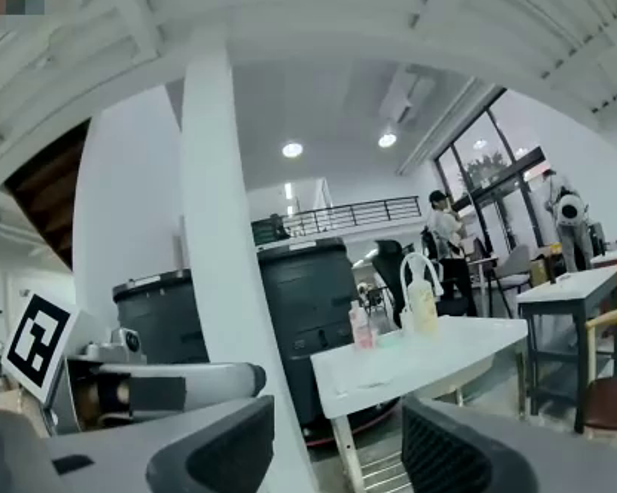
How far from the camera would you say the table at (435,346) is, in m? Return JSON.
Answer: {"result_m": 0.615}
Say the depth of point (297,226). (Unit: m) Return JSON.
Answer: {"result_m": 6.746}
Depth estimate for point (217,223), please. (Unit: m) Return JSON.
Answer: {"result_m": 0.795}
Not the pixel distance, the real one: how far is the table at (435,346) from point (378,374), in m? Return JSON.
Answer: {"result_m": 0.268}
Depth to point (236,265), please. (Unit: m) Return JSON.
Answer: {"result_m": 0.761}
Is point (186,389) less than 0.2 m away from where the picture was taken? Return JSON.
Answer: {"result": true}
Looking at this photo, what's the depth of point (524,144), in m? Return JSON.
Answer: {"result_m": 3.577}
